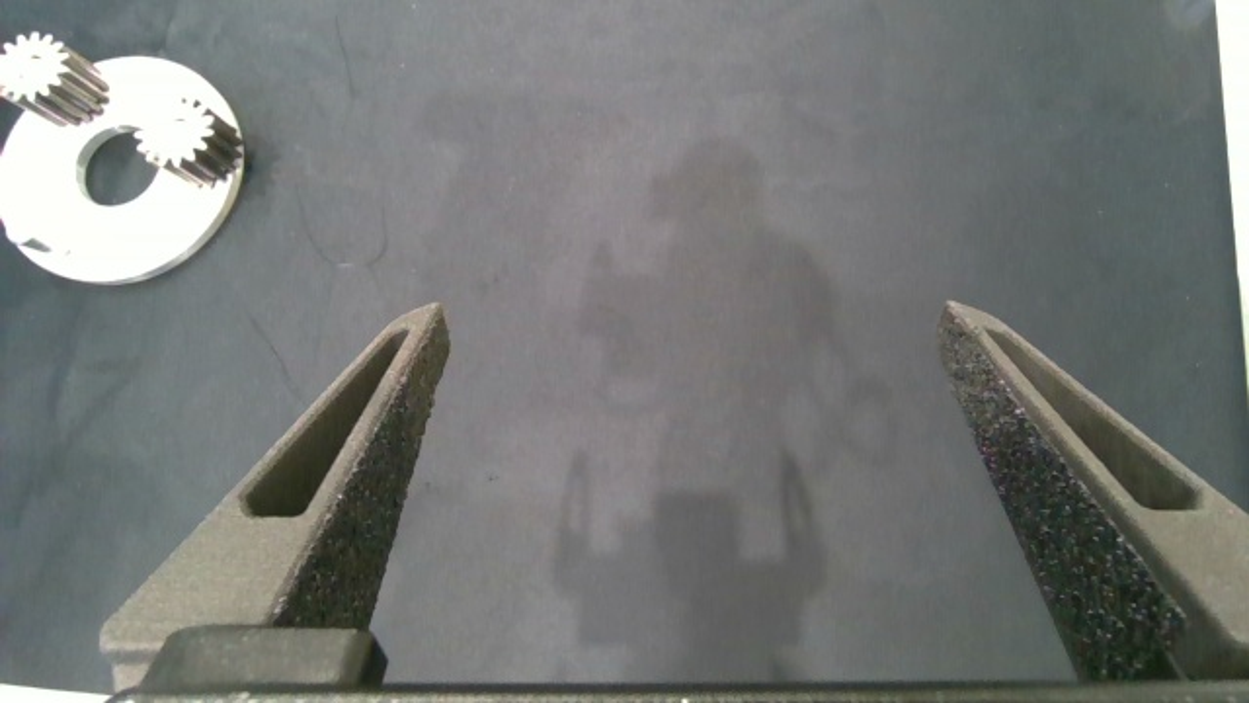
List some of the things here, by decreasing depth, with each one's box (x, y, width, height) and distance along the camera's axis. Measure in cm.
small metal gear: [0, 31, 107, 94]; 35.0 cm
small metal gear: [135, 100, 107, 87]; 34.1 cm

